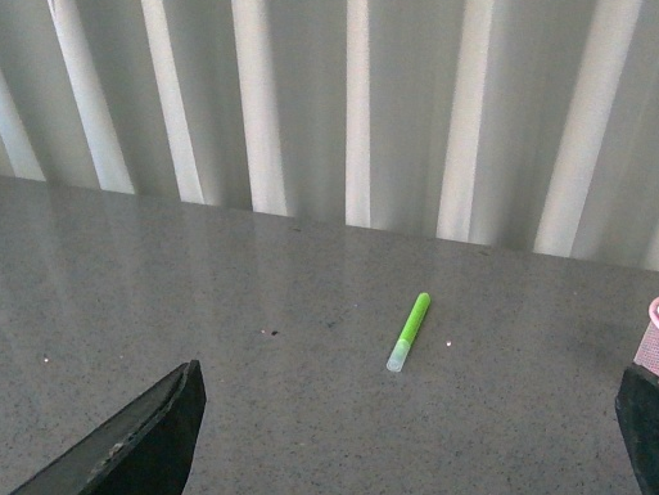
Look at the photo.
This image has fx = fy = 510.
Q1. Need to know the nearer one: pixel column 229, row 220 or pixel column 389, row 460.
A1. Pixel column 389, row 460 sits closer.

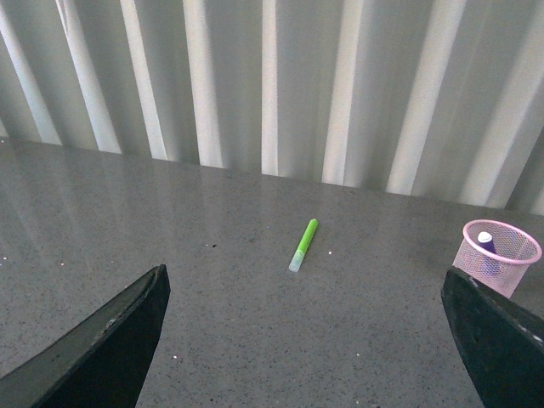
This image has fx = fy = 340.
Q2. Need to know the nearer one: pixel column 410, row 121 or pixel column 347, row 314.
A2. Pixel column 347, row 314 sits closer.

